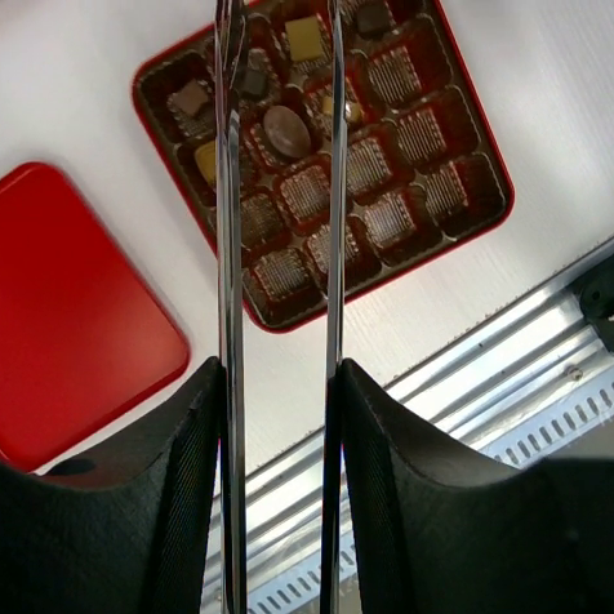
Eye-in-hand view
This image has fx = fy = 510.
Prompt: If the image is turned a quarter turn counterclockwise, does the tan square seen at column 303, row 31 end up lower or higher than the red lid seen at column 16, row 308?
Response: Higher

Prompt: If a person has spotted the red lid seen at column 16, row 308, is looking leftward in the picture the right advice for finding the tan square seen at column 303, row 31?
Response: No

